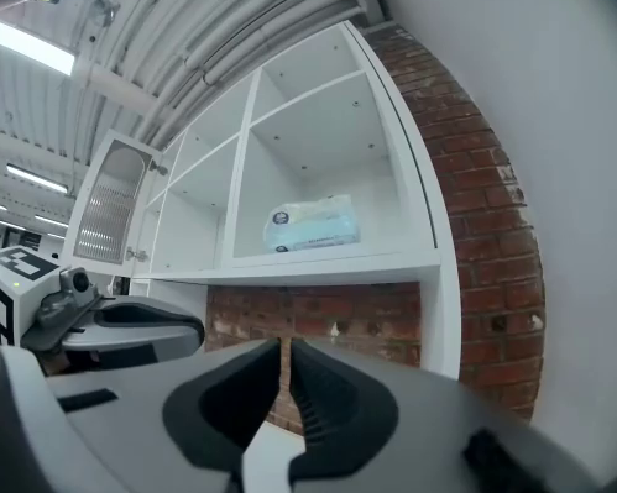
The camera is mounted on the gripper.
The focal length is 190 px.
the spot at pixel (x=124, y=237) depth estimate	57.6 cm
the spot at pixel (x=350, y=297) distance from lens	48.2 cm
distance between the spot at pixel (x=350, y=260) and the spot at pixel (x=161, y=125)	204.9 cm
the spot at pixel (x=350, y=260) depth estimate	19.6 cm
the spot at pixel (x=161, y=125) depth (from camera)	121.6 cm
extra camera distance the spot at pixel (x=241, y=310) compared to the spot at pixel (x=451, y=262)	49.9 cm
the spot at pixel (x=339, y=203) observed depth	24.1 cm
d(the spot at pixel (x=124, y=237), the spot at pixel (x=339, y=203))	89.0 cm
